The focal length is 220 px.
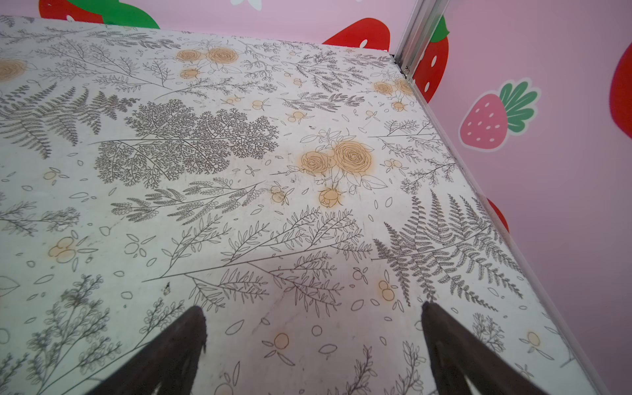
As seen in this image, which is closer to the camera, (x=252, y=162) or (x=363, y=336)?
(x=363, y=336)

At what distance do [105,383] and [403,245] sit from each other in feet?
0.59

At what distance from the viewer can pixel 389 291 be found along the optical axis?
6.38 inches

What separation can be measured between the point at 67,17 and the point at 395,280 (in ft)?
1.69

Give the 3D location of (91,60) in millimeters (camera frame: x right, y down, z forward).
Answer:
(-253, -143, 254)

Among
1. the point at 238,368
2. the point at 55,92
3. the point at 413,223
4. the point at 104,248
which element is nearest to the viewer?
the point at 238,368

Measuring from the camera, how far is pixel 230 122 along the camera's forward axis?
232 mm

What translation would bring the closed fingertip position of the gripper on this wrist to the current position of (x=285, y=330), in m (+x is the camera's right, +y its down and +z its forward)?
(-0.017, 0.030, 0.045)

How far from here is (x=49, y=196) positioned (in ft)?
0.53

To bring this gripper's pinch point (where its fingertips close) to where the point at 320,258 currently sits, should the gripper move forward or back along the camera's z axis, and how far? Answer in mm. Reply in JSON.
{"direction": "forward", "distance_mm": 72}

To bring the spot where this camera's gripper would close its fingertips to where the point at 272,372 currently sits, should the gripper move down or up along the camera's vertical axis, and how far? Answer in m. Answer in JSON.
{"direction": "down", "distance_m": 0.046}

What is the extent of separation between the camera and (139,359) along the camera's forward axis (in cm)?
6.6

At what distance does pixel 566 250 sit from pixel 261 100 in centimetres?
33.1

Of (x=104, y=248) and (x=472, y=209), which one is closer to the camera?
(x=104, y=248)

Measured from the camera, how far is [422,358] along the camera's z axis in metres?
0.14

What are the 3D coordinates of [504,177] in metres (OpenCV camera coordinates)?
(0.219, -0.017, 0.252)

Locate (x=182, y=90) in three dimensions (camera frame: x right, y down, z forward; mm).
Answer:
(-146, -108, 248)

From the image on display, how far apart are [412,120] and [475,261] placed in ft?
0.57

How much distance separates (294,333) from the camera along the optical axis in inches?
5.50

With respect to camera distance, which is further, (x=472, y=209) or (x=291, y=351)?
(x=472, y=209)

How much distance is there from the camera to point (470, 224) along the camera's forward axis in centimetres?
20.7

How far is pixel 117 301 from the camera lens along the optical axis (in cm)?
13.5

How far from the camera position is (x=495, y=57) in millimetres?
270

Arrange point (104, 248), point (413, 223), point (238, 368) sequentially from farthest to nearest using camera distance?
point (413, 223)
point (104, 248)
point (238, 368)

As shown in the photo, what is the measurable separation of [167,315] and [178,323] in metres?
0.07

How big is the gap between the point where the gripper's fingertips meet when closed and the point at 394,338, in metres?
0.08

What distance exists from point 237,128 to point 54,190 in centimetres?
14.5
